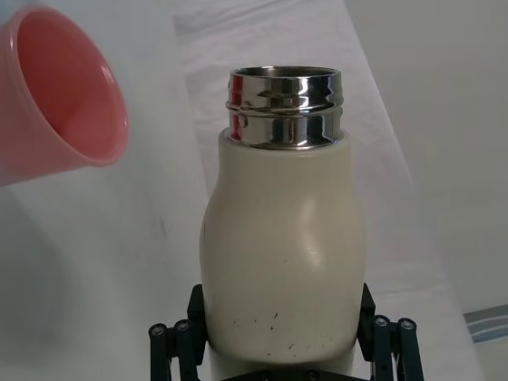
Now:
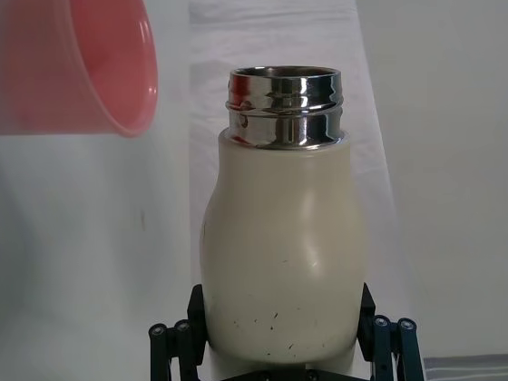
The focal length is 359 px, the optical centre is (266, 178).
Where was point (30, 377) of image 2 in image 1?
[82, 373]
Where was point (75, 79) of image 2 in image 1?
[44, 134]
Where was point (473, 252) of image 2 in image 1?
[503, 200]
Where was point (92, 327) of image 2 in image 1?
[129, 328]
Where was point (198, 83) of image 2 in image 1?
[197, 90]
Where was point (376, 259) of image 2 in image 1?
[396, 225]
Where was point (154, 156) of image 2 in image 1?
[163, 169]
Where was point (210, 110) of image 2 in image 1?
[214, 113]
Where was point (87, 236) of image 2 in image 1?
[110, 251]
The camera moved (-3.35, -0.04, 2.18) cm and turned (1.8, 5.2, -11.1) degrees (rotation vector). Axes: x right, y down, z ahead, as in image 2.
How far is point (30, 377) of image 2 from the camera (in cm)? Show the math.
Same point in image 1: (82, 373)
Lens distortion: small
With the camera's turn undone = (82, 373) rotated by (-1.8, -5.2, 11.1) degrees = (-4, 354)
Parallax in x = -4 - 30 = -34 px
Pixels from centre = -4 - 266 = -270 px
Depth = (focal length * move right - pixels from centre * move ahead) / parallax = (359 * (-3.35) - (-270) * 2.18) / (-34) = (-1202.65 - (-588.6)) / (-34) = -614.05 / (-34) = 18.1 cm
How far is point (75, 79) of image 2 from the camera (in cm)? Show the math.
Same point in image 1: (44, 134)
Lens distortion: small
With the camera's turn undone = (44, 134) rotated by (-1.8, -5.2, 11.1) degrees = (10, 95)
Parallax in x = 10 - 75 = -65 px
Pixels from centre = 10 - 266 = -256 px
Depth = (focal length * move right - pixels from centre * move ahead) / parallax = (359 * (-3.35) - (-256) * 2.18) / (-65) = (-1202.65 - (-558.08)) / (-65) = -644.57 / (-65) = 9.9 cm
